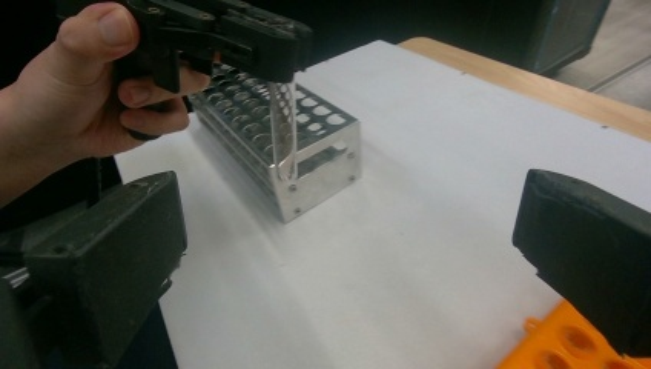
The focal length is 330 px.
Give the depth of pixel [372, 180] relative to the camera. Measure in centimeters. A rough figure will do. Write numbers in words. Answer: Thirty-six centimetres.
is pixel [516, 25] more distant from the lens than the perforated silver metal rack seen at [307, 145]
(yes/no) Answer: Yes.
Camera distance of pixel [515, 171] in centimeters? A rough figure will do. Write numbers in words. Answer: Thirty-five centimetres.
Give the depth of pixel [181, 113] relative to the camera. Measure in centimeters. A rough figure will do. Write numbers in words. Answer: Twenty-four centimetres.
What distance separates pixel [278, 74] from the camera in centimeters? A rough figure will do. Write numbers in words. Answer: Seventeen centimetres.
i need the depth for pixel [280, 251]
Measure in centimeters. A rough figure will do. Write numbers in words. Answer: Thirty-one centimetres.
